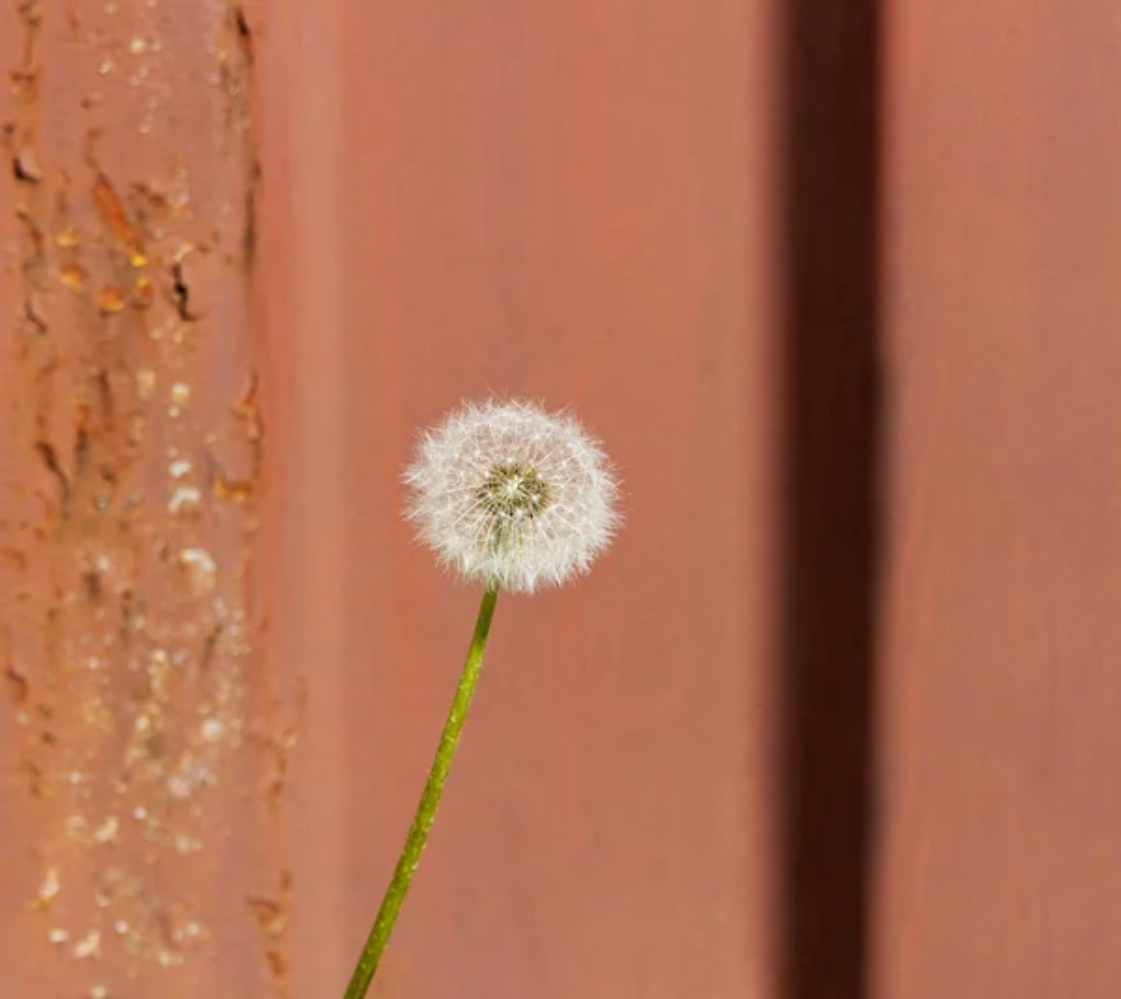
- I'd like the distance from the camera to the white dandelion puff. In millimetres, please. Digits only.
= 311
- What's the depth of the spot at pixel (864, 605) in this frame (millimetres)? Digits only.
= 395
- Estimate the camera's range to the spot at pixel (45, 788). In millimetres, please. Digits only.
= 371
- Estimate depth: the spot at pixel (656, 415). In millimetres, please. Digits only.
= 393
